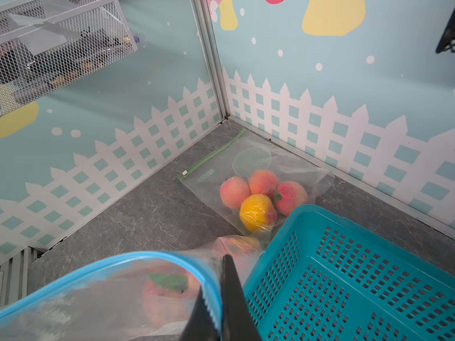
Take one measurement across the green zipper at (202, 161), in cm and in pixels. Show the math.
Actual span ≈ 25.8 cm
Edges: (178, 179), (245, 130)
Apparent span = √((245 - 178)² + (179 - 130)²) = 83 px
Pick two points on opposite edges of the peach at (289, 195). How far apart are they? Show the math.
Actual span ≈ 6.6 cm
Edges: (275, 205), (303, 187)
Apparent span = √((303 - 275)² + (205 - 187)²) = 33 px
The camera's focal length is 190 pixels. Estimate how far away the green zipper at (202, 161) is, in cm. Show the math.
Distance from the camera = focal length × actual span / apparent span = 190 × 25.8 / 83 = 59.1 cm
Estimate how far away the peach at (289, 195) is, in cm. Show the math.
Distance from the camera = focal length × actual span / apparent span = 190 × 6.6 / 33 = 38.0 cm
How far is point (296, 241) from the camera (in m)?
0.326
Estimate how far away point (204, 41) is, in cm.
57.5
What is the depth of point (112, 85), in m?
0.495
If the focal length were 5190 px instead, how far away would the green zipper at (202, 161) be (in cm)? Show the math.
Distance from the camera = focal length × actual span / apparent span = 5190 × 25.8 / 83 = 1613.3 cm
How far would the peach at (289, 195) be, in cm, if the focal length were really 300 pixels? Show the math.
Distance from the camera = focal length × actual span / apparent span = 300 × 6.6 / 33 = 60.0 cm
